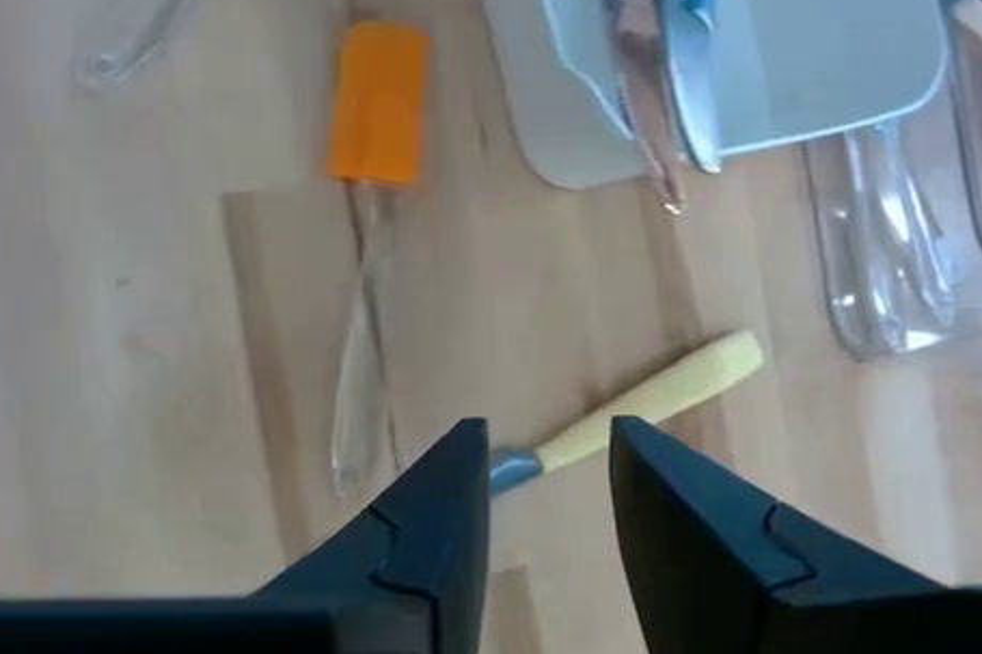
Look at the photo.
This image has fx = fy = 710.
Q: Would shoving the small yellow-handled knife at column 721, row 363 leftward bring it closer to the middle of the picture?
A: yes
Q: To keep a napkin apart from the white dish at column 832, row 44, which side of the photo, right or left, should it be placed on?
A: left
Q: If this photo were rotated 90 degrees clockwise, would the small yellow-handled knife at column 721, row 363 end up nearer the bottom or top?
A: bottom
